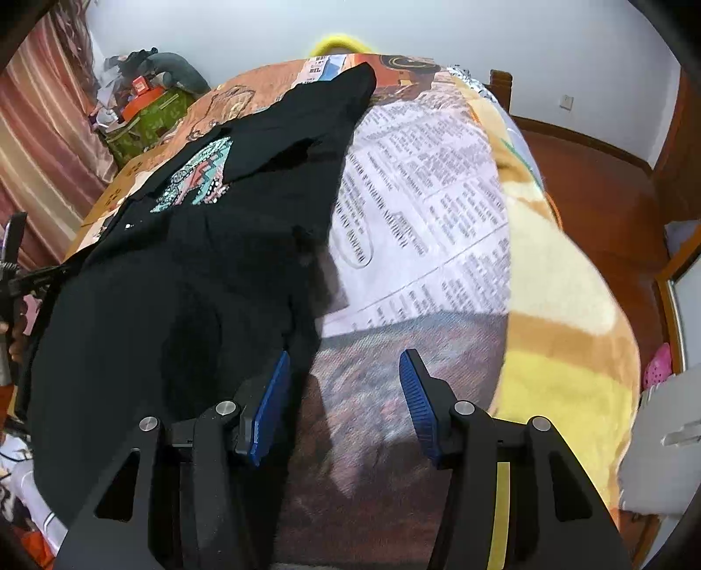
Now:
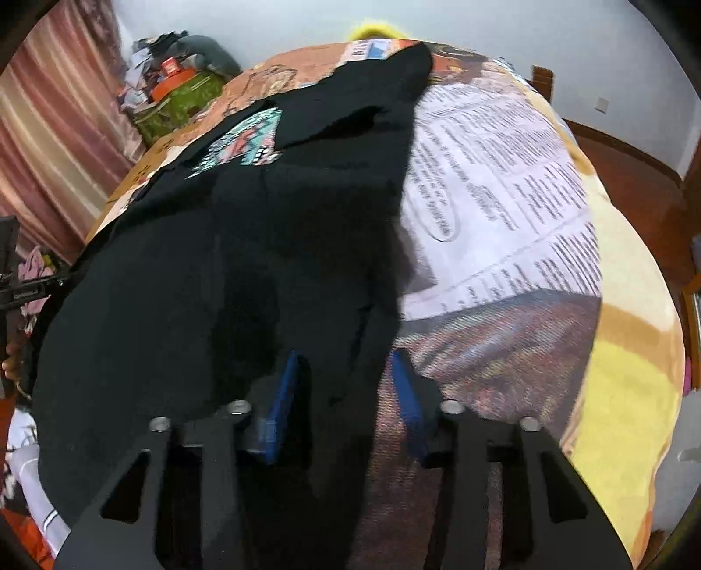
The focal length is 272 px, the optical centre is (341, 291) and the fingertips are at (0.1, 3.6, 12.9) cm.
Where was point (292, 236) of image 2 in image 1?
[231, 271]
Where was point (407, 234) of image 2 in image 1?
[328, 263]
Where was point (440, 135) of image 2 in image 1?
[365, 163]
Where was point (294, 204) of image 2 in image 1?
[230, 242]
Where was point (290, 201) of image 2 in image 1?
[230, 238]
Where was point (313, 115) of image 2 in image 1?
[258, 147]
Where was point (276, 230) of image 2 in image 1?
[218, 266]
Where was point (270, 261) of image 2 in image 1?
[215, 295]
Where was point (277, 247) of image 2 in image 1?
[220, 281]
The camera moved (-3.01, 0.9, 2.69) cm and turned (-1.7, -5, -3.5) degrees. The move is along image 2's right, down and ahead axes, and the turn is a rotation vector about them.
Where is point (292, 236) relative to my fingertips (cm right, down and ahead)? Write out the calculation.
In image 1: (231, 271)
Lens distortion: too large to triangulate
Depth ≈ 13.6 cm
Right of the camera ≈ -2.6 cm
Down from the camera ≈ -2.8 cm
Offset = (right, down, depth) - fingertips = (-2.6, -2.8, 13.6) - (0.1, 3.6, 12.9) = (-2.7, -6.4, 0.7) cm
Between the fingers? no
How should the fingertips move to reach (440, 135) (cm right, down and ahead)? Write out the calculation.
In image 1: (365, 163)
Lens distortion: too large to triangulate
Depth ≈ 16.5 cm
Right of the camera ≈ 7.2 cm
Down from the camera ≈ -11.3 cm
Offset = (right, down, depth) - fingertips = (7.2, -11.3, 16.5) - (0.1, 3.6, 12.9) = (7.1, -14.9, 3.6) cm
Between the fingers? no
